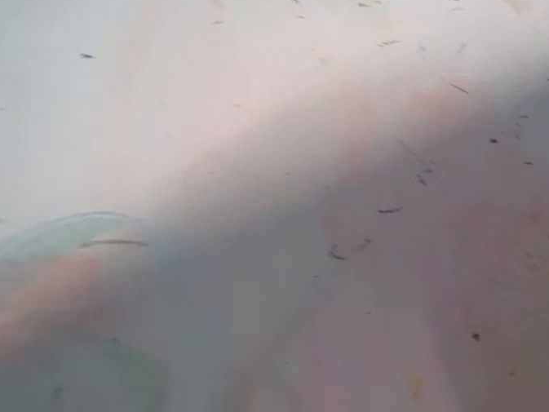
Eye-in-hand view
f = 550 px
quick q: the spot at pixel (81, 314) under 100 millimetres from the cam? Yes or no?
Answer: no
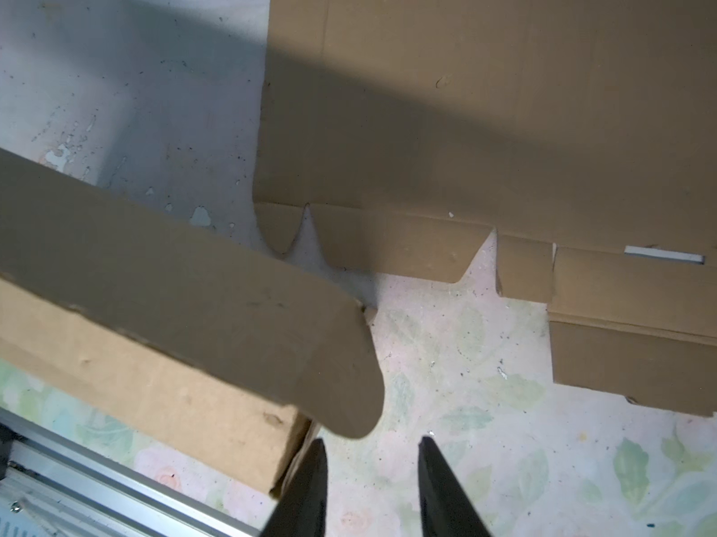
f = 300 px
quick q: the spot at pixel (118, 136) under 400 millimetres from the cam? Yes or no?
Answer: yes
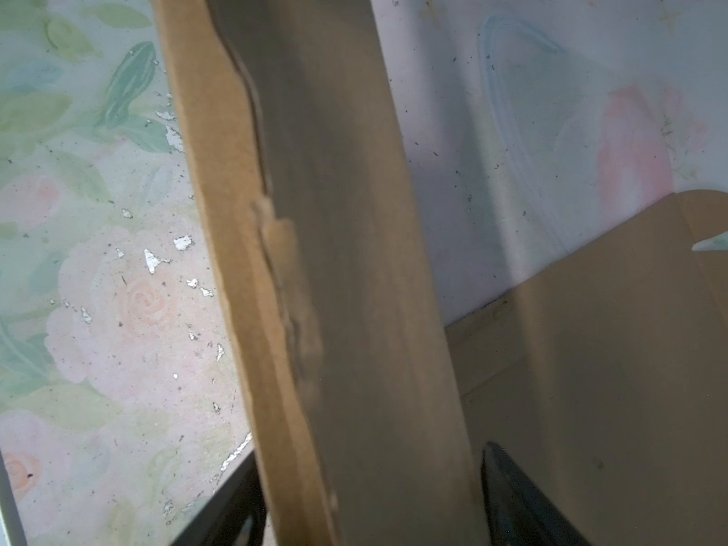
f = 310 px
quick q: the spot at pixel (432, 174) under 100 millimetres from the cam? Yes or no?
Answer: no
